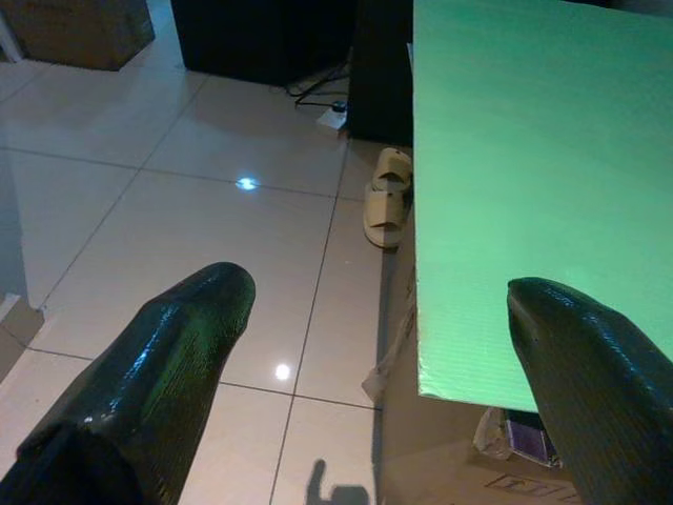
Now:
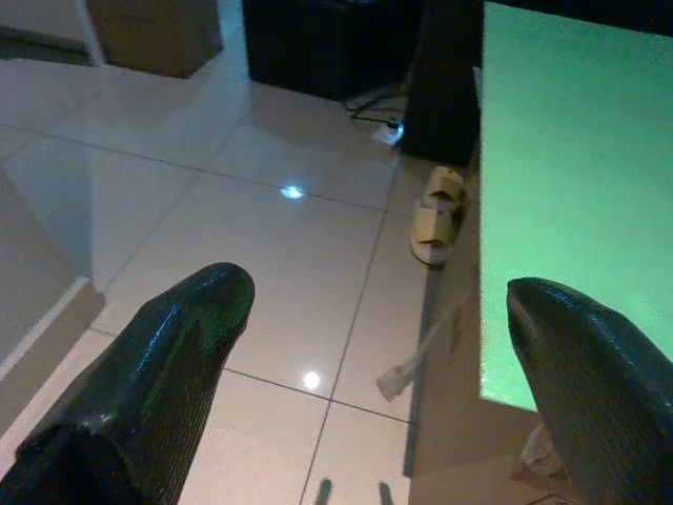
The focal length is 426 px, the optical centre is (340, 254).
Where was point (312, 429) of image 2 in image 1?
[277, 427]
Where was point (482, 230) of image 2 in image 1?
[417, 215]
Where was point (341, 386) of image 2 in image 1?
[303, 380]
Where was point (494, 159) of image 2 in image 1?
[428, 139]
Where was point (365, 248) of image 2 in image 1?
[318, 237]
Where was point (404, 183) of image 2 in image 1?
[353, 167]
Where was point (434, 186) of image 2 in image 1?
[383, 168]
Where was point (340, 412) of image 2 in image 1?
[304, 407]
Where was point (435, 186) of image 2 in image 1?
[384, 168]
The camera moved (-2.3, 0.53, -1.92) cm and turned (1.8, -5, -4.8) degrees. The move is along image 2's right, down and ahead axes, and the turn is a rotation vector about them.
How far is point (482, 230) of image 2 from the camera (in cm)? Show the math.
Same point in image 1: (417, 215)
Lens distortion: small
With the camera's turn undone = (417, 215) rotated by (-1.8, 5, 4.8) degrees = (458, 236)
Disparity in x = 458 − 482 = -24 px
Pixels from centre = 458 − 340 = 118 px
Depth = (focal length × move right − pixels from centre × move ahead) ÷ disparity = (426 × (-2.3) − 118 × (-1.92)) ÷ (-24) = (-979.8 − (-226.56)) ÷ (-24) = -753.24 ÷ (-24) = 31.4 cm
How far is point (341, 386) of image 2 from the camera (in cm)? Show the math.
Same point in image 1: (303, 380)
Lens distortion: small
With the camera's turn undone = (303, 380) rotated by (-1.8, 5, 4.8) degrees = (329, 392)
Disparity in x = 329 − 341 = -12 px
Pixels from centre = 329 − 340 = -11 px
Depth = (focal length × move right − pixels from centre × move ahead) ÷ disparity = (426 × (-2.3) − (-11) × (-1.92)) ÷ (-12) = (-979.8 − 21.12) ÷ (-12) = -1000.92 ÷ (-12) = 83.4 cm
